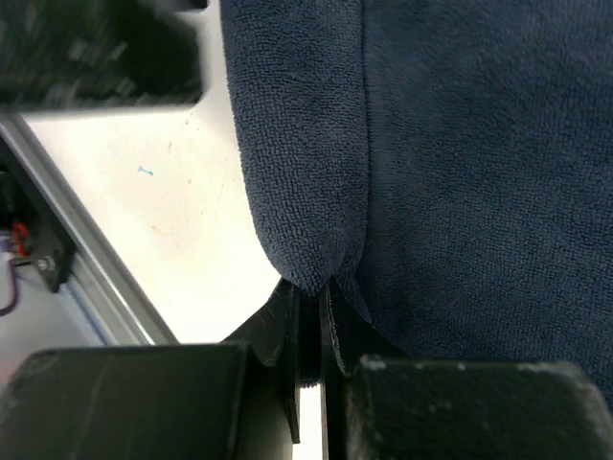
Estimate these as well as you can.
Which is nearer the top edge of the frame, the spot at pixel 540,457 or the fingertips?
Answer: the fingertips
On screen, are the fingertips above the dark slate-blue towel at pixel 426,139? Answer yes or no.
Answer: no
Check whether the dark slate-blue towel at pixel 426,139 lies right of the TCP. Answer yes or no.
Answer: yes
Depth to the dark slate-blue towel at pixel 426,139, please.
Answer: 0.129 m
